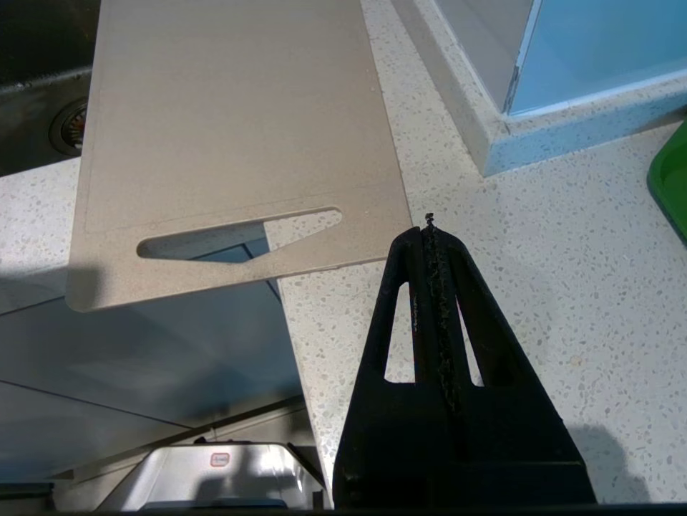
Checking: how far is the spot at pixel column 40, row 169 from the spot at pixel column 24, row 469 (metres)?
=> 0.815
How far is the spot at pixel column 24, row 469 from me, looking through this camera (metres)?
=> 0.937
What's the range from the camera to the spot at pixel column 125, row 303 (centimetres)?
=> 33.1
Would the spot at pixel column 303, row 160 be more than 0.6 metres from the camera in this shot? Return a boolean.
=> false
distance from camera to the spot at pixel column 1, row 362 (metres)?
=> 0.459
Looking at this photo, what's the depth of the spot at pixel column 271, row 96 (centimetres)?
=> 39.0
